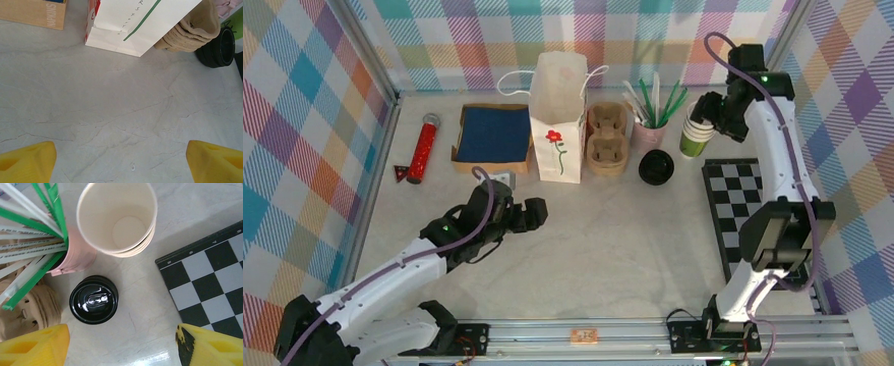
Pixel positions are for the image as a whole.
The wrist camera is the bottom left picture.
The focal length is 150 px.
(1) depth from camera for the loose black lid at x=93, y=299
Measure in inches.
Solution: 11.7in
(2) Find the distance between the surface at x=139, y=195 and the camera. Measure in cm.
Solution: 17.5cm
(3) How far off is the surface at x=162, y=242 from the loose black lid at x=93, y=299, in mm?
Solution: 180mm
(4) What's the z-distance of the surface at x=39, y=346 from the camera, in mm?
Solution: 65mm
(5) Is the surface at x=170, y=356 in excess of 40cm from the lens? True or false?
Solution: False
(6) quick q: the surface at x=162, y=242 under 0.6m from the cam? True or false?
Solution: True
